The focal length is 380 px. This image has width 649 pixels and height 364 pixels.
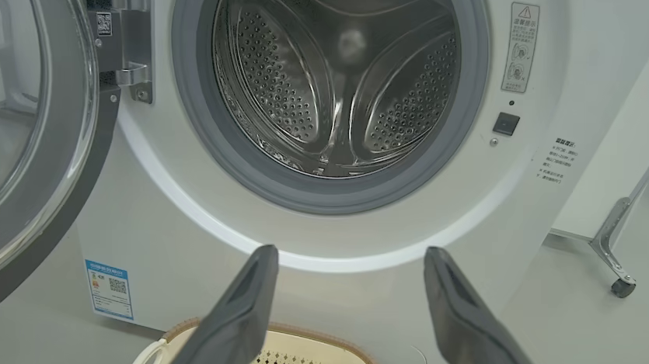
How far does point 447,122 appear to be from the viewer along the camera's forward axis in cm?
40.3

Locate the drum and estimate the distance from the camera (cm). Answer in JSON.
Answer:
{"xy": [336, 55], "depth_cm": 44.3}

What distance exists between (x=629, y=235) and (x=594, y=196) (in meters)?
0.523

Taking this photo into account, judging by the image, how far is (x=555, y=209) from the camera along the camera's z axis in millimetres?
408

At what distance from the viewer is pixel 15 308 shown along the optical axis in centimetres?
61.7

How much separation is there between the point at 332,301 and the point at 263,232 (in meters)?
0.132

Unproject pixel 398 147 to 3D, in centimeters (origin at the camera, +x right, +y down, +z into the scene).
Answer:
(8.6, -3.9, 44.8)

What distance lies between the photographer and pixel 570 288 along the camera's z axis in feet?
3.232

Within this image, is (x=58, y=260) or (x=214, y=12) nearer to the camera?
(x=214, y=12)

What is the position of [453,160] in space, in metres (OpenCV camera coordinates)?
(0.144, -0.024, 0.423)

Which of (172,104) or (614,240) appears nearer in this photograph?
(172,104)

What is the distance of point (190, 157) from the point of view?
0.471 m

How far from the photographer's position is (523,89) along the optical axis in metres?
0.378

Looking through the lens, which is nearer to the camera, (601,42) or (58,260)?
(601,42)

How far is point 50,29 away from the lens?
0.994 ft

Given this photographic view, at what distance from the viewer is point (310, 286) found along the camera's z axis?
1.665 feet

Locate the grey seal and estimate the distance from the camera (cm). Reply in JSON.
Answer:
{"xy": [333, 195], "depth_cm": 46.8}

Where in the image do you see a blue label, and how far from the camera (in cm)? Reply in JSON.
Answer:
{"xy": [109, 288], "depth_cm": 57.1}

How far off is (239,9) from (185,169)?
0.195 meters

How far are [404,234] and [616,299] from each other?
89.7cm
